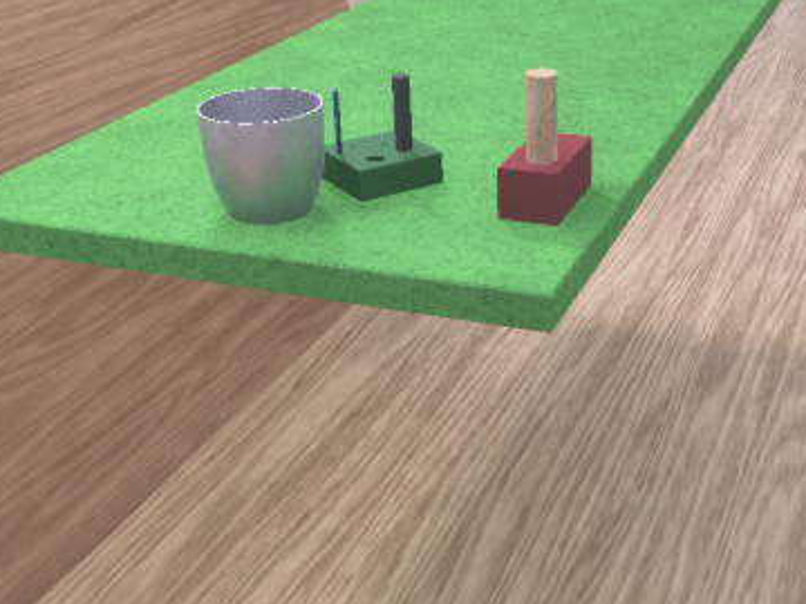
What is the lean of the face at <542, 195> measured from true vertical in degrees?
0
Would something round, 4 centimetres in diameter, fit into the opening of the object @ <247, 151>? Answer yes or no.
yes
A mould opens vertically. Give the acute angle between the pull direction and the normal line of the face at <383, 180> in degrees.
89
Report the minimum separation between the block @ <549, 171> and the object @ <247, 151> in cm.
14
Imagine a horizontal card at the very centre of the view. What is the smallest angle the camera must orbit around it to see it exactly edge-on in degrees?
26
